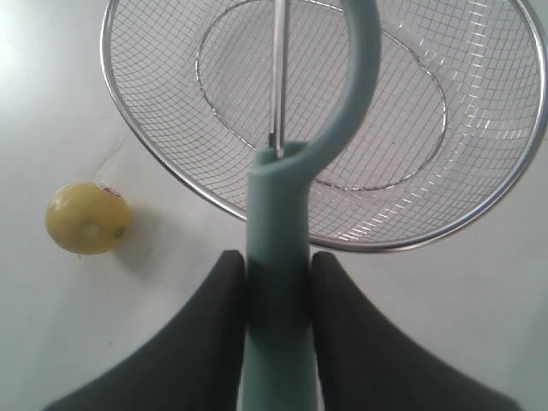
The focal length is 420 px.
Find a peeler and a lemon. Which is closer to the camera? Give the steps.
Peeler: at (278, 215), depth: about 11.0 cm
Lemon: at (88, 218), depth: about 31.3 cm
Compare the depths: 11.0 < 31.3
Closer to the camera: peeler
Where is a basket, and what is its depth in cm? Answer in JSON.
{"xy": [385, 247], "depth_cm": 22.4}
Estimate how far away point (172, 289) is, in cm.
32.9
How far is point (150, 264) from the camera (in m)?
0.340
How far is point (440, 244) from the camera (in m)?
0.279
